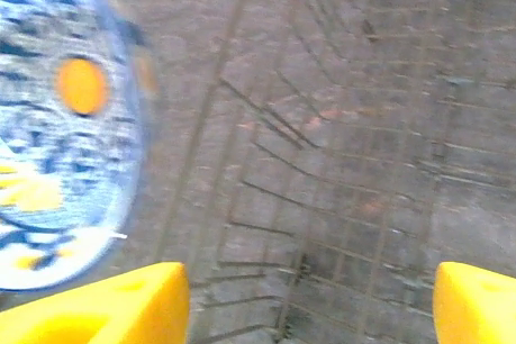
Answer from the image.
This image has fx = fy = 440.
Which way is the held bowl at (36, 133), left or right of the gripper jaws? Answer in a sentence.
To center on the held bowl, the arm must translate left.
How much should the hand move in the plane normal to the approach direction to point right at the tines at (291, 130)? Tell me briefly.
The gripper should go 21 millimeters left and 156 millimeters down.
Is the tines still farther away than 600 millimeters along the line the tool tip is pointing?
No.
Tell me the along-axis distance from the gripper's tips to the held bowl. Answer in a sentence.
The remaining forward travel before the fingers are even with the held bowl is 86 millimeters.
